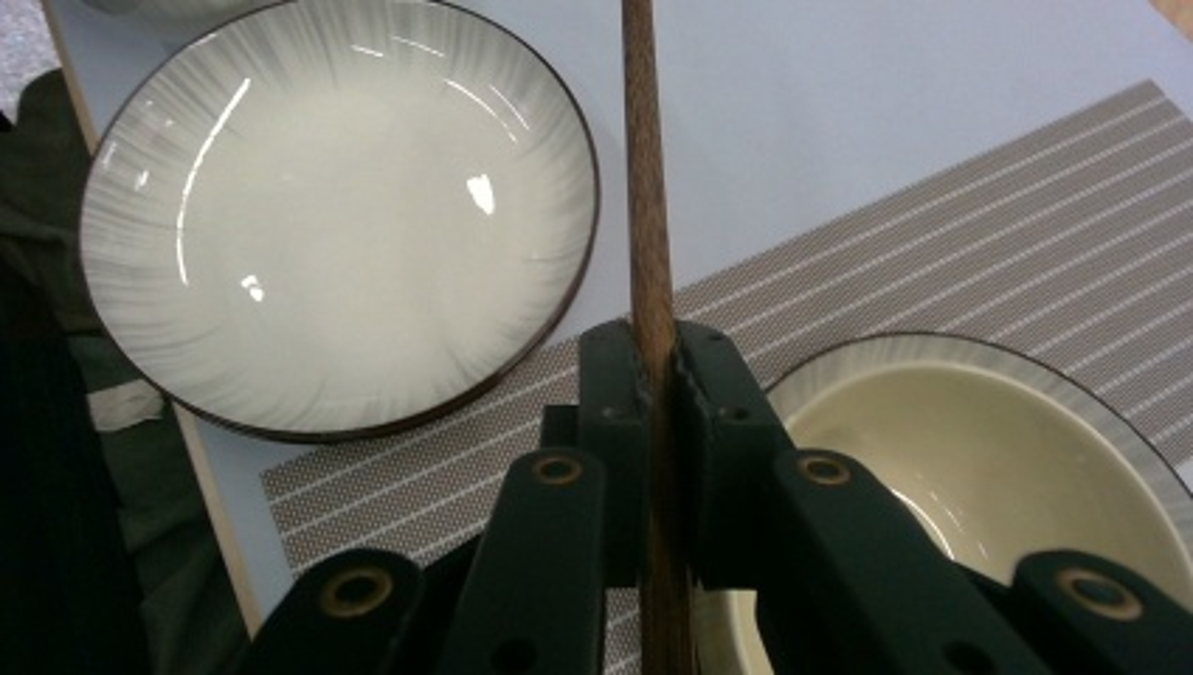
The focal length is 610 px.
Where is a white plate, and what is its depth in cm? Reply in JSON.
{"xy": [341, 203], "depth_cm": 24.7}
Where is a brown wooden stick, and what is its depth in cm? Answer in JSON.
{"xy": [665, 592], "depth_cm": 8.5}
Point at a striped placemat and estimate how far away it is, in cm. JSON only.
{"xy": [1025, 254], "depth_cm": 27.1}
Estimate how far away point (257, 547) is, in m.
0.214
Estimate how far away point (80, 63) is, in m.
0.276
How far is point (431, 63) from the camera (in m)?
0.258
